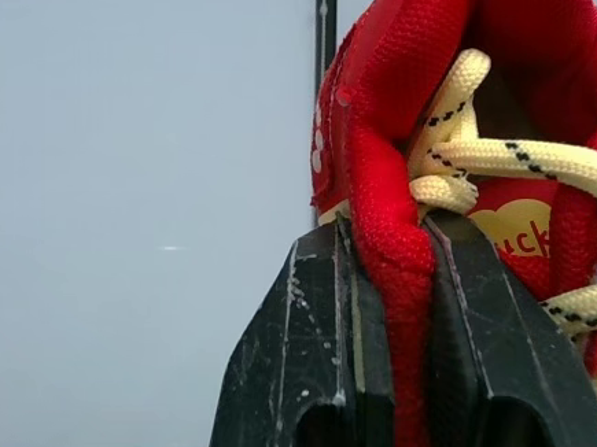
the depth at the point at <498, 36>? About 3.4 in
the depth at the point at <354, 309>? About 2.7 in
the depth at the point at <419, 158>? About 3.4 in
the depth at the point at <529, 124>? About 3.7 in
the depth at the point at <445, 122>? About 3.3 in
